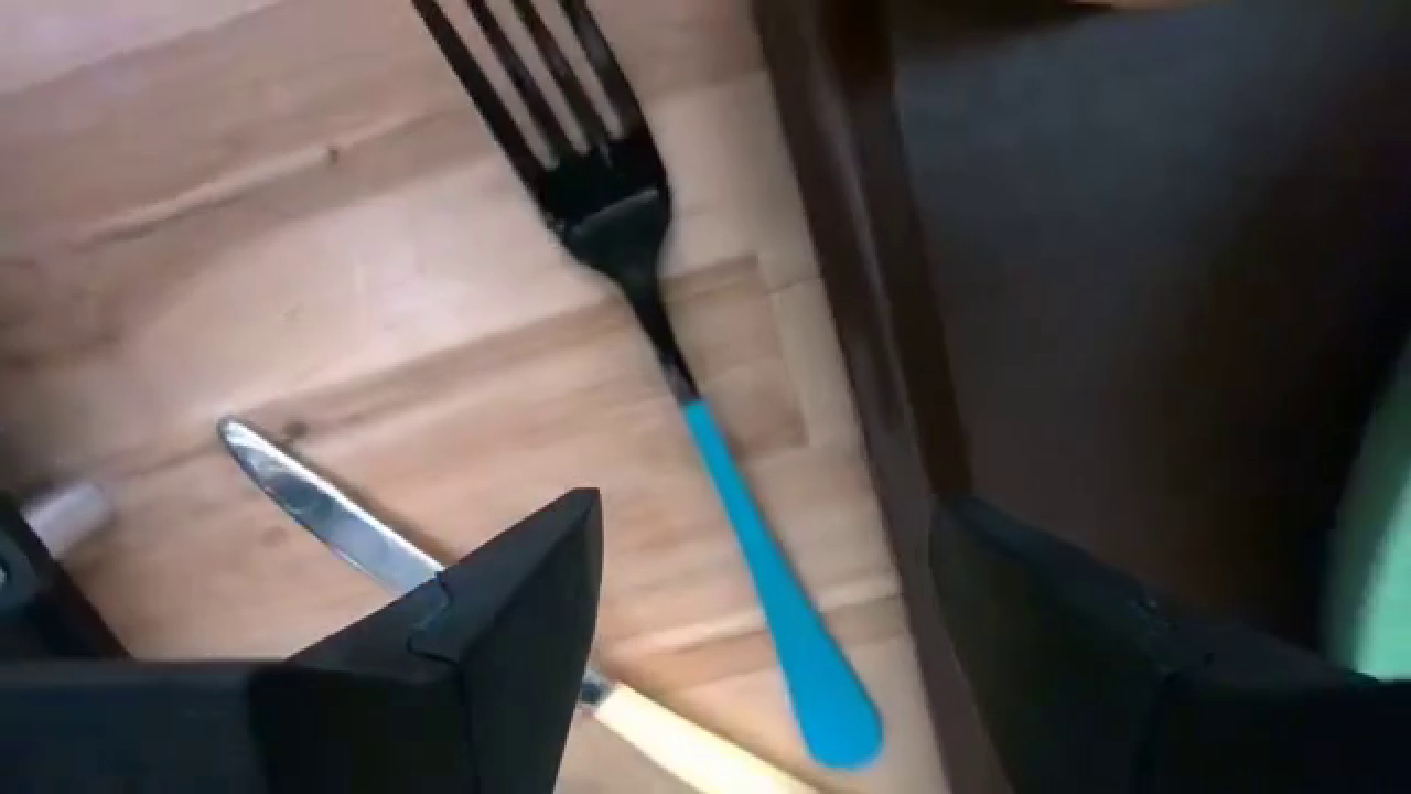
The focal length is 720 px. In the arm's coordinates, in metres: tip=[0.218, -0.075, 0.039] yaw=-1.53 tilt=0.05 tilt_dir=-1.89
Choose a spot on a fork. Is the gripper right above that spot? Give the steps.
Fork: at (662, 351)
Spot straight below the gripper: (749, 415)
Offset right in the picture ≈ -0.017 m
Offset up in the picture ≈ 0.015 m
Picture right, in the arm's axes = (cos(yaw), sin(yaw)) = (cos(-1.53), sin(-1.53)) = (0.041, -0.999)
Picture up, in the arm's axes = (-sin(yaw), cos(yaw)) = (0.999, 0.041)
Move = offset right * picture right + offset up * picture up = -0.017 * (0.041, -0.999) + 0.015 * (0.999, 0.041) = (0.014, 0.018) m
Goal = tip + move = (0.218, -0.075) + (0.014, 0.018) = (0.232, -0.057) m
Distance to move = sqrt(0.014^2 + 0.018^2) = 0.023 m
Lined up (within 0.02 m)? 0.023 >= 0.02, so no
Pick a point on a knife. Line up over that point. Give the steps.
Knife: at (329, 512)
Spot straight below the gripper: (749, 415)
Offset right in the picture ≈ -0.094 m
Offset up in the picture ≈ -0.024 m
Picture right, in the arm's axes = (cos(yaw), sin(yaw)) = (cos(-1.53), sin(-1.53)) = (0.041, -0.999)
Picture up, in the arm's axes = (-sin(yaw), cos(yaw)) = (0.999, 0.041)
Move = offset right * picture right + offset up * picture up = -0.094 * (0.041, -0.999) + (-0.024) * (0.999, 0.041) = (-0.028, 0.093) m
Goal = tip + move = (0.218, -0.075) + (-0.028, 0.093) = (0.190, 0.018) m
Distance to move = sqrt((-0.028)^2 + 0.093^2) = 0.097 m
Lined up already (within 0.02 m)? 0.097 >= 0.02, so no
